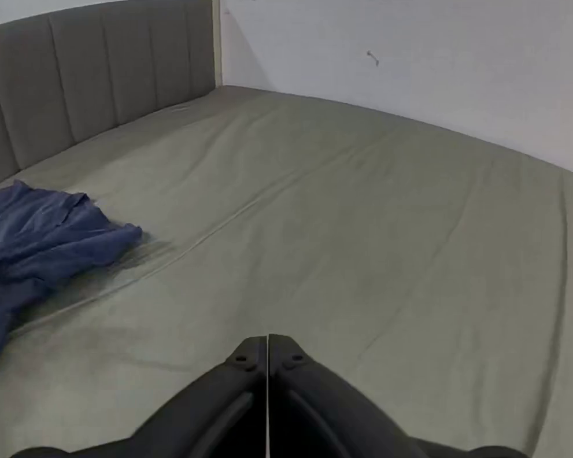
What's the range from the camera to the spot at pixel <473, 48>? I need it in meters. Roughly is fine. Just the number.

0.74

Is the distance from the camera to the spot at pixel <52, 165> greater than the distance to the spot at pixel <154, 11>? (yes/no)

No.

What's the camera's distance to the spot at pixel <169, 223>? I need it in meters. Roughly is fine. Just the number.

0.47

Estimate the distance between the camera and the spot at pixel <179, 64>. I need it in meters. Roughly is fine. Just the number.

0.94

